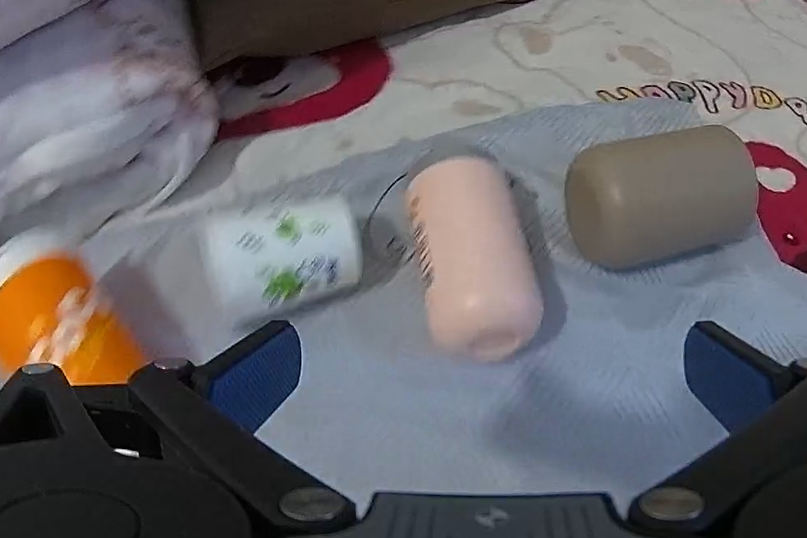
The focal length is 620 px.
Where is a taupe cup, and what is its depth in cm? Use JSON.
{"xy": [662, 207], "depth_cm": 33.4}
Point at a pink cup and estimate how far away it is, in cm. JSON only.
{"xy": [477, 273], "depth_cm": 30.2}
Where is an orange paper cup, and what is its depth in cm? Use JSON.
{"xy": [54, 326], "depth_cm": 23.4}
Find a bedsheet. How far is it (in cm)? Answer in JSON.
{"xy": [727, 63], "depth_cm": 57.1}
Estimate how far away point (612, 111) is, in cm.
47.6
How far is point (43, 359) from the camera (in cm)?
22.5
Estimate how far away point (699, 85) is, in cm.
54.0
